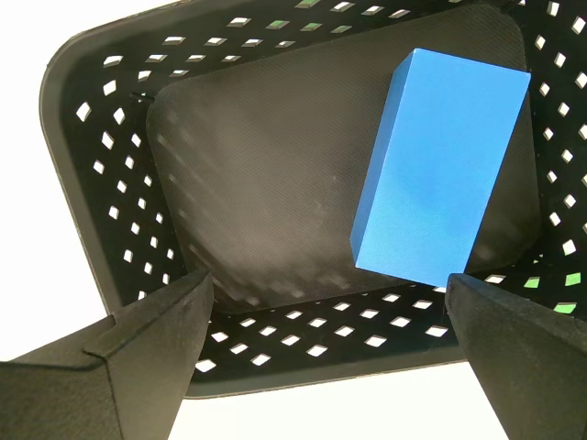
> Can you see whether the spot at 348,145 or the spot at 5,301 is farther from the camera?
The spot at 5,301.
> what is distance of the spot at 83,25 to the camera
16.8 cm.
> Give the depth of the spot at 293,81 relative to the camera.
16.3 cm.
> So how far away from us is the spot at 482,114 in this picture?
12.4 cm.
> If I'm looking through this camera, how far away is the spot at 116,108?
14.7 cm.
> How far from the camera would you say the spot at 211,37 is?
12.8 cm.
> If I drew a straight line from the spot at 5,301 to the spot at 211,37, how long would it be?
19.7 cm.
